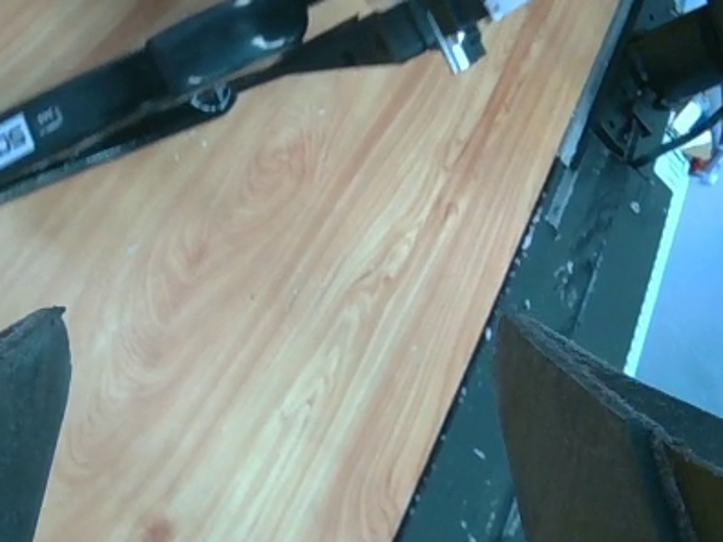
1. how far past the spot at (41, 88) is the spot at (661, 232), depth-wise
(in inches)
11.4
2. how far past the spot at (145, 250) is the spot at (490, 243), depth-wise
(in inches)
6.0
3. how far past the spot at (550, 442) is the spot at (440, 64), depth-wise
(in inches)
15.4
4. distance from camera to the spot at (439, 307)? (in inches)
18.4
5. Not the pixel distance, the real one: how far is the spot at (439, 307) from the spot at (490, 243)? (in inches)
2.6
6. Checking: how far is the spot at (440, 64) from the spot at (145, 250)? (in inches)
9.9
